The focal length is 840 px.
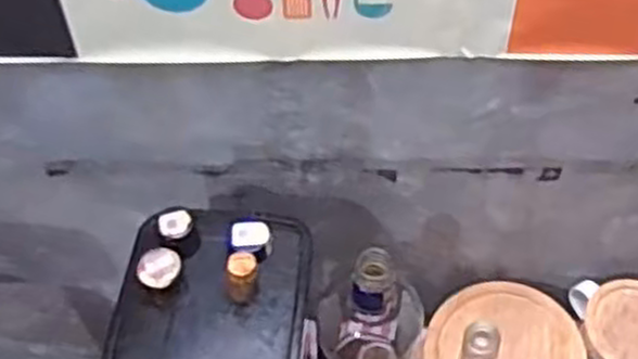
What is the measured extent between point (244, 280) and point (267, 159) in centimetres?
14.0

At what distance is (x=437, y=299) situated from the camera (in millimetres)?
869

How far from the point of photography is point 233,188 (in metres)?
0.743

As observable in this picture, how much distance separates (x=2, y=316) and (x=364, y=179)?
440 mm

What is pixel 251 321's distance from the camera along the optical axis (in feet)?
2.052

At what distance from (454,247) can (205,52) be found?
34.7 cm

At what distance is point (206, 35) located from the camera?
0.591 m

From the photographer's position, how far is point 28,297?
0.898m

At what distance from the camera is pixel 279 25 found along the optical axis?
22.97 inches

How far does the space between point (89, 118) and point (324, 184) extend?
0.201m

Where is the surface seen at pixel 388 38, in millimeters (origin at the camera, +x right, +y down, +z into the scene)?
(51, -102, 596)

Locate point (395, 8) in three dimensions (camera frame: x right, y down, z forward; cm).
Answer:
(5.4, -12.0, 57.3)

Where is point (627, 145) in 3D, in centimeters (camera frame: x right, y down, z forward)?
(26.5, -2.8, 69.4)

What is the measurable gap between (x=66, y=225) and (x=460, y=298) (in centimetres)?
38.6

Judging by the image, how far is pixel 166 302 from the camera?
62.8 centimetres

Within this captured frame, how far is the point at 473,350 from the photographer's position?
0.722 m

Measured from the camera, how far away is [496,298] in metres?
0.840
